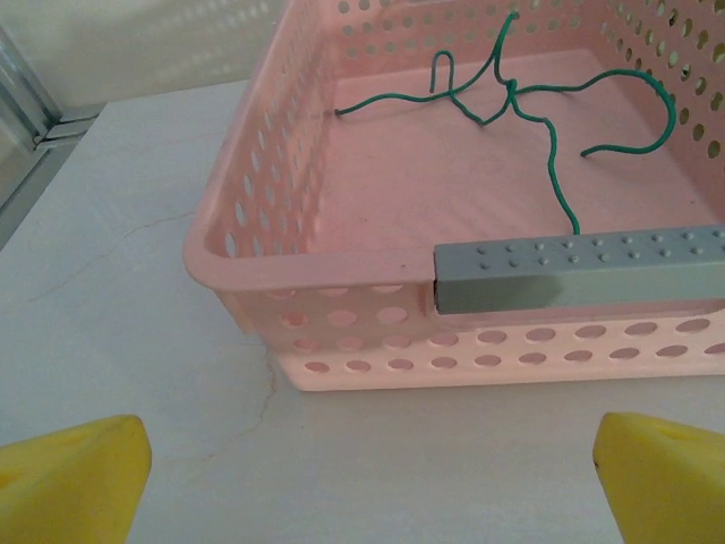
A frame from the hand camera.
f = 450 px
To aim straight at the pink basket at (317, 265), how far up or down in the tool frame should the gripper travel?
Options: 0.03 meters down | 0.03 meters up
0.03 meters up
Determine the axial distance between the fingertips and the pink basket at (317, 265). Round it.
0.03 meters.
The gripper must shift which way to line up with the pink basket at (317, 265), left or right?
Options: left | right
left
